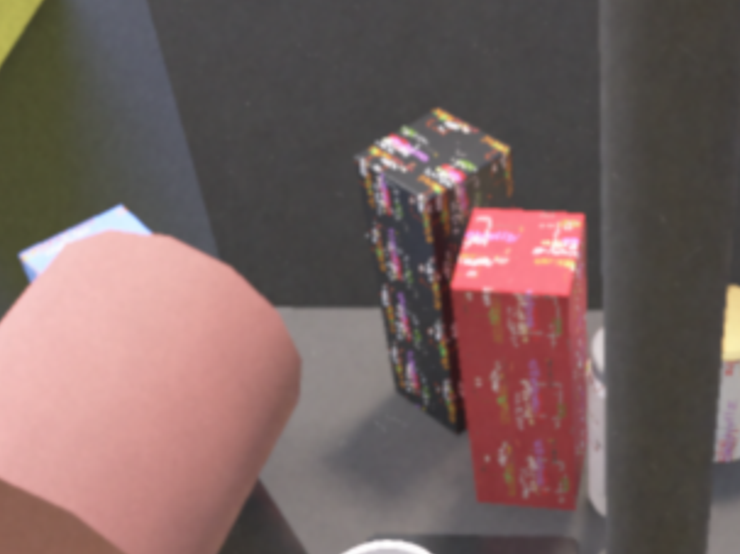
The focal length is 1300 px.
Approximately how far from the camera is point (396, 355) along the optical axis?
0.969m

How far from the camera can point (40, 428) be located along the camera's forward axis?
0.395 metres

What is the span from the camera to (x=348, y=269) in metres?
1.466

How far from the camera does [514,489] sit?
89.1cm

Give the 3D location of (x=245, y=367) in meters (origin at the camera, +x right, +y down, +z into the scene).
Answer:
(-0.041, 0.030, 0.443)

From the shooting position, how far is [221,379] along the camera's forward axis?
0.435m

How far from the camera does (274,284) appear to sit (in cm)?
149.8

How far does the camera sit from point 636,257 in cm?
49.2

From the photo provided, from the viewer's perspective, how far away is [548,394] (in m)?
0.821

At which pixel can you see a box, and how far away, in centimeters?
[423,247], 85.4 centimeters
